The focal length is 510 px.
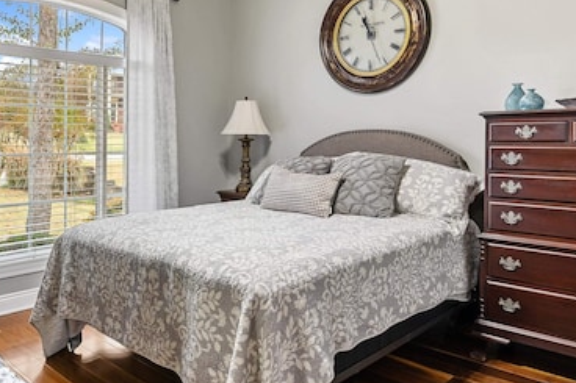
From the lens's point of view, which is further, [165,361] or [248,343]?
[165,361]

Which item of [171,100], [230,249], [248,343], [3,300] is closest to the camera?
[248,343]

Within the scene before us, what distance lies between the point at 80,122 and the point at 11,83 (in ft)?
1.92

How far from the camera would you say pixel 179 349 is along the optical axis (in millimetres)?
2145

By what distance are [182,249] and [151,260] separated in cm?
17

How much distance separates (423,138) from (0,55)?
3030 millimetres

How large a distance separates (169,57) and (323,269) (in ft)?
9.27

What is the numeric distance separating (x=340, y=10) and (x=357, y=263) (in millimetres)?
2521

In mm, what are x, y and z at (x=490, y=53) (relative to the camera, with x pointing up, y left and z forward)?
(903, -1304, 3402)

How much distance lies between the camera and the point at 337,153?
13.3 feet

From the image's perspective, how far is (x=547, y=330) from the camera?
280 centimetres

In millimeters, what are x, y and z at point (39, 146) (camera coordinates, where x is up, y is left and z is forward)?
(335, 1843, 3589)

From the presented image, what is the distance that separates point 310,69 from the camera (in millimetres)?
4310

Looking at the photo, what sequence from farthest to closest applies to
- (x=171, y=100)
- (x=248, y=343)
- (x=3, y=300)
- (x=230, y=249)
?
(x=171, y=100) → (x=3, y=300) → (x=230, y=249) → (x=248, y=343)

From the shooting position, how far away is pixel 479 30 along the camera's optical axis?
344 centimetres

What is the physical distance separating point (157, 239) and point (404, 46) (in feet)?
7.85

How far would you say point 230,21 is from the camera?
482cm

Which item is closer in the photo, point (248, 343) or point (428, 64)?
point (248, 343)

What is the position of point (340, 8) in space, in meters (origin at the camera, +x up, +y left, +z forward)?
(1.47, -0.41, 4.03)

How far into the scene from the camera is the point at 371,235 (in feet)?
8.38

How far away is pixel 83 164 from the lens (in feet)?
12.7

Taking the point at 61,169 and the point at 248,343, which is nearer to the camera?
the point at 248,343

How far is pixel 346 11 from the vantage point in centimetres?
402
